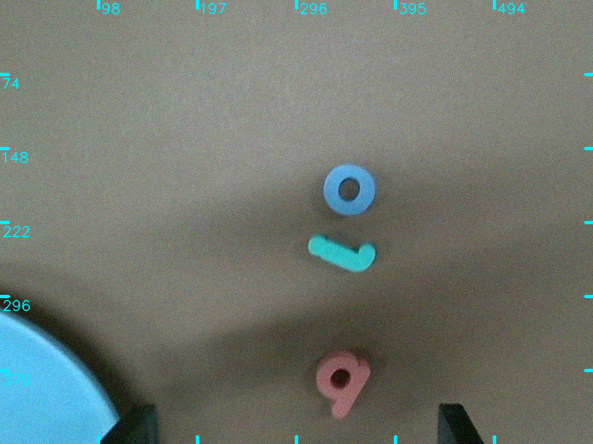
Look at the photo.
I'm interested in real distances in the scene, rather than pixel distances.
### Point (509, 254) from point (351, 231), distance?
About 3.3 in, straight-line.

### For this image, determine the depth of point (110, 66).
Estimated at 9.1 in.

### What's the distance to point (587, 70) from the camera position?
It's 8.8 in away.

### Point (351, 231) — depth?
Its depth is about 9.4 in.

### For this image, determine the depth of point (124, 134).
9.3 in or so.

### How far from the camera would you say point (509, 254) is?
I'd say 9.4 in.

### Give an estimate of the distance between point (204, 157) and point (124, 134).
approx 1.6 in

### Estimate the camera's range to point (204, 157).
It's roughly 9.3 in from the lens.

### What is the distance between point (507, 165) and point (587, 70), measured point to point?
Straight line: 2.4 in.

